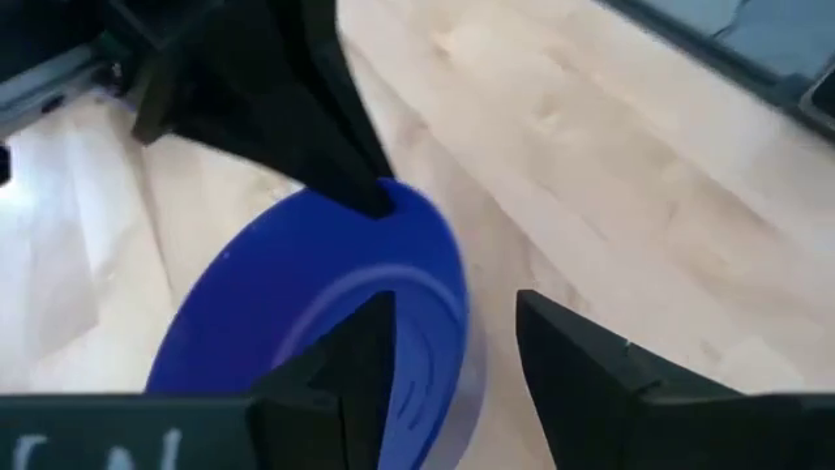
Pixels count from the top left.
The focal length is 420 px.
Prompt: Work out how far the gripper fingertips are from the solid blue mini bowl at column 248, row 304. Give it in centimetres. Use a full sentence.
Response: Measured from the fingertips, the solid blue mini bowl is 7.8 centimetres away.

